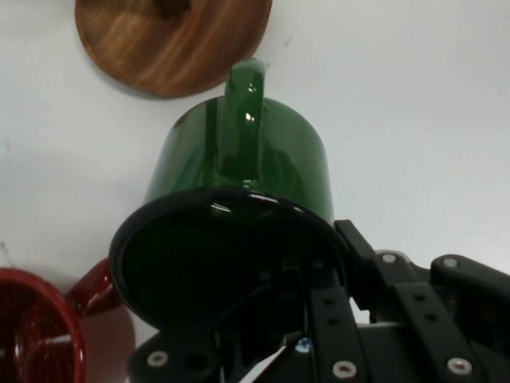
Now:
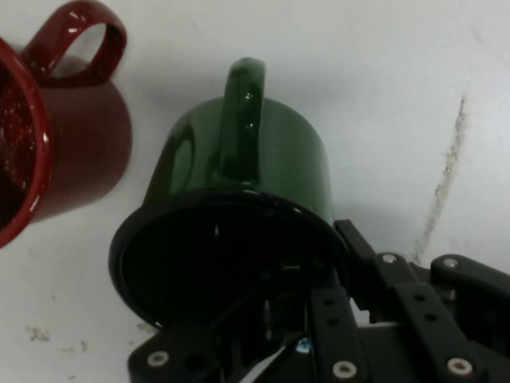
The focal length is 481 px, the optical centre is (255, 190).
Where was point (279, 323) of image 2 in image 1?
moved
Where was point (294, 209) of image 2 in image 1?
moved
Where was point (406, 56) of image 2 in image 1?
hidden
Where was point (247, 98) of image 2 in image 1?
moved
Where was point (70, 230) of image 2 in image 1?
out of view
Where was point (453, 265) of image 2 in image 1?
on the gripper
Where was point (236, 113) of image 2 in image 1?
moved
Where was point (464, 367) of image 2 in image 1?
on the gripper
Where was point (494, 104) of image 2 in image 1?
hidden
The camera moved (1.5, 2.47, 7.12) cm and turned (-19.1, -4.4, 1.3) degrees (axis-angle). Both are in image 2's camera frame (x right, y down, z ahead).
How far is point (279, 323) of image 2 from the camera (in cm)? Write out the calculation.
Match in image 1: it moved, so can't triangulate
Depth ≈ 14.6 cm
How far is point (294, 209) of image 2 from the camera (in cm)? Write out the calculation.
Match in image 1: it moved, so can't triangulate
Depth ≈ 15.1 cm
